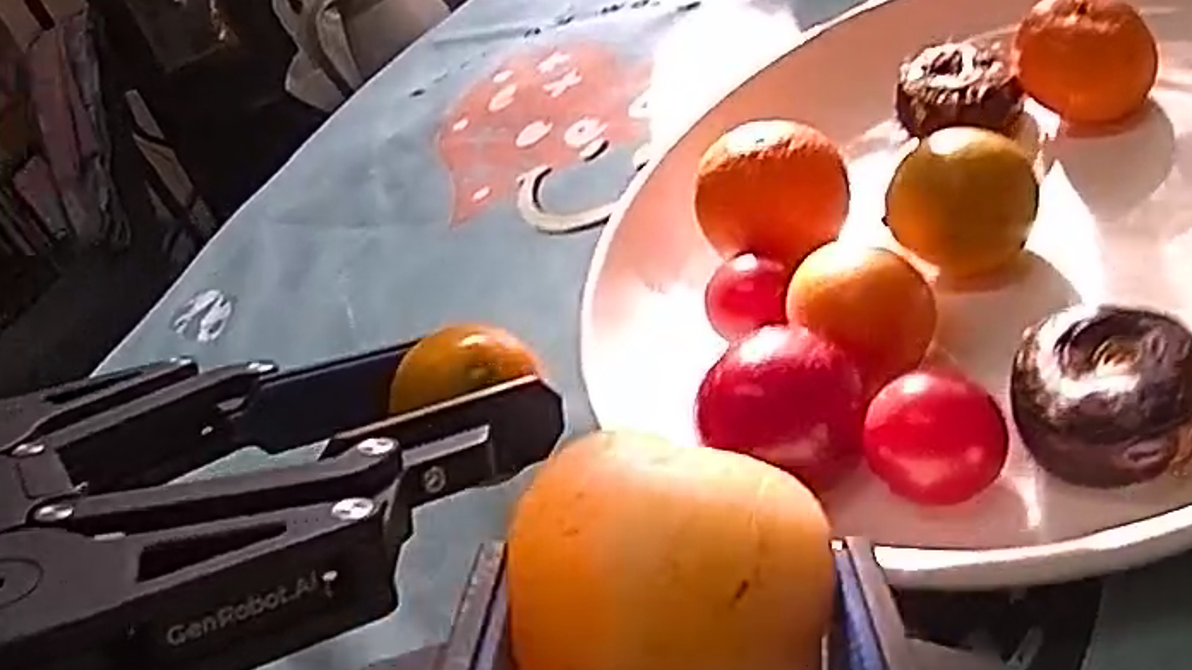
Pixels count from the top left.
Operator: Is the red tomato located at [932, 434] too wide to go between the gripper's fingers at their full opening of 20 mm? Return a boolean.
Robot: True
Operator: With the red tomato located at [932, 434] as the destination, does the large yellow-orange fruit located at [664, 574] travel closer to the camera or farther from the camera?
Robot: Farther
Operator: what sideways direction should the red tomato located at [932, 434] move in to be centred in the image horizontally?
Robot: Left
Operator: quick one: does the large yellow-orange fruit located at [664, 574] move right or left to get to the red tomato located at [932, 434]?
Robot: Right
